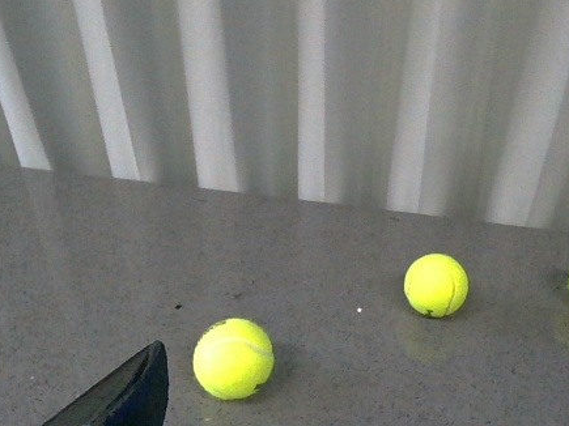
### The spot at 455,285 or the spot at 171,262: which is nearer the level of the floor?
spot at 171,262

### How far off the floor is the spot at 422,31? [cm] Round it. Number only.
25

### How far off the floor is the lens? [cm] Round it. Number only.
34

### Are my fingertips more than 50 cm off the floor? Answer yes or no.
no

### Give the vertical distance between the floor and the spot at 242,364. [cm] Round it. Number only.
4

